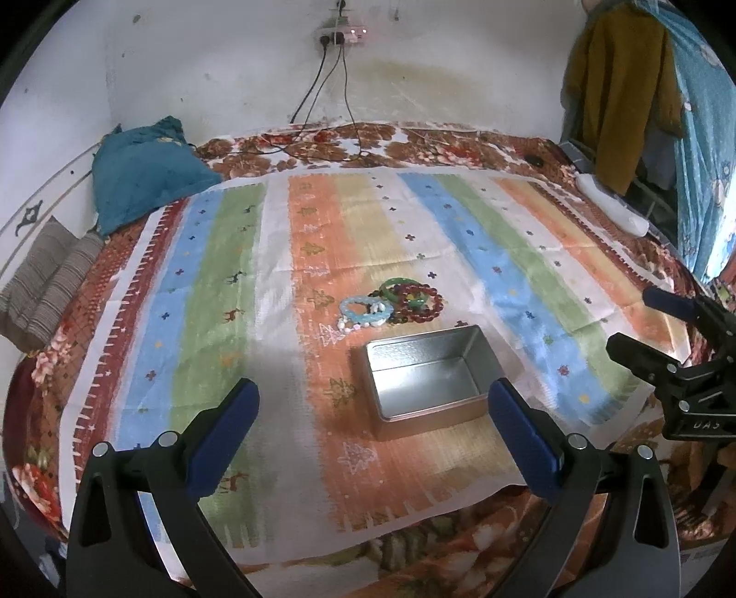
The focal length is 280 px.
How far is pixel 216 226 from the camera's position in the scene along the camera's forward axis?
549mm

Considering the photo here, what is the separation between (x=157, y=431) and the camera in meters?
0.245

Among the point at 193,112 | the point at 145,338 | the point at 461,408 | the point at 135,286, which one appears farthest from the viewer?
the point at 193,112

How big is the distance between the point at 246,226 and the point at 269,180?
23.6 cm

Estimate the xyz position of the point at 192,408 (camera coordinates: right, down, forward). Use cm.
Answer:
(-22.1, 12.9, 27.8)

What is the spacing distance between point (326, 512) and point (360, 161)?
2.907 feet

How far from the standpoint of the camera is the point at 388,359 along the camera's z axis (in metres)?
0.326

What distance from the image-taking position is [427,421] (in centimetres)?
26.3

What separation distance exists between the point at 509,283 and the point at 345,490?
1.425ft

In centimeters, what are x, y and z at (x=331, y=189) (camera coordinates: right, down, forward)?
(-10.4, -28.6, 66.6)

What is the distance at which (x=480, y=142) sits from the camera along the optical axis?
98.0 centimetres

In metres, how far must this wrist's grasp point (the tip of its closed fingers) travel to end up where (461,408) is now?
0.174

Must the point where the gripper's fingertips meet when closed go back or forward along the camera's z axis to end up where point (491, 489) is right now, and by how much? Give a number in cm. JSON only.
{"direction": "forward", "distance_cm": 5.6}

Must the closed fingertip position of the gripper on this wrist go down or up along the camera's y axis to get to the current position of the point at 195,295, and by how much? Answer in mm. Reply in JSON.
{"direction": "up", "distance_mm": 48}

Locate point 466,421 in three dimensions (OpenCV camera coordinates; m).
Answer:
(0.110, 0.139, 0.299)

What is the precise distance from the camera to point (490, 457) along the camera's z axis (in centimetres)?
26.2

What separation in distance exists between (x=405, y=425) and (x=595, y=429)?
0.271 m

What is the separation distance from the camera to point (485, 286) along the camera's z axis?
0.466 metres

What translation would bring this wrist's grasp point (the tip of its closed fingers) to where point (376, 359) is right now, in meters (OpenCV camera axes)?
(0.005, 0.029, 0.189)

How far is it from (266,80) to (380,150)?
524 mm

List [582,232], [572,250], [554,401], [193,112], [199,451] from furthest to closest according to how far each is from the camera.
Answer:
[193,112] → [582,232] → [572,250] → [554,401] → [199,451]

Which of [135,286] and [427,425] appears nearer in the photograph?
[427,425]

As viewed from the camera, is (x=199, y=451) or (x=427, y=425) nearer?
(x=199, y=451)

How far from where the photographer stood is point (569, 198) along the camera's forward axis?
2.813 feet

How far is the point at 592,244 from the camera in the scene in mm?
635

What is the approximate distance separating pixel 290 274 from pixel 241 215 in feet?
0.833
